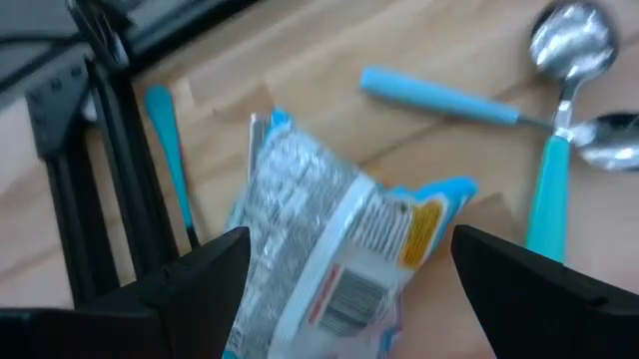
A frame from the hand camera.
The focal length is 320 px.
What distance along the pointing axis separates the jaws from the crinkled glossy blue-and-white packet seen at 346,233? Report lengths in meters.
0.025
